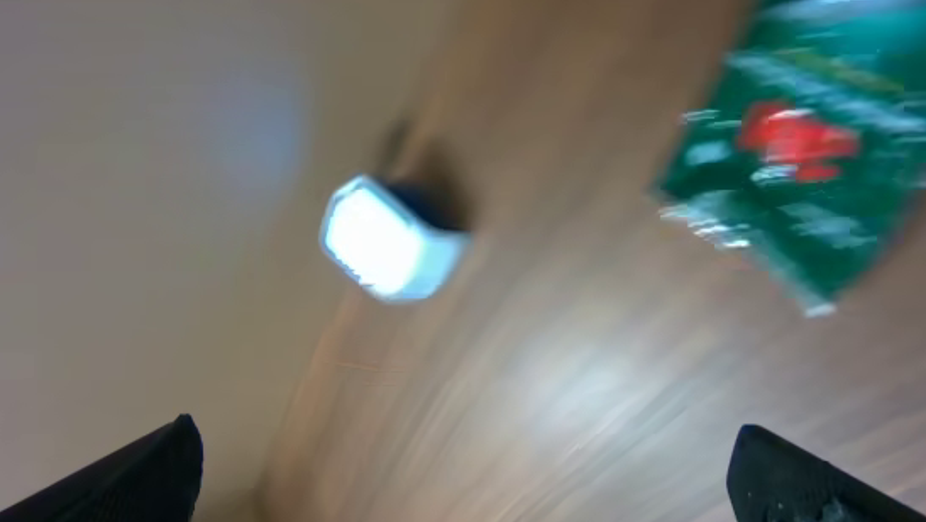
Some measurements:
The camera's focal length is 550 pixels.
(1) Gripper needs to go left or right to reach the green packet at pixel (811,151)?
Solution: The green packet at pixel (811,151)? right.
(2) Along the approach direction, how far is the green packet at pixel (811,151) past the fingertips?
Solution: Roughly 9.3 inches.
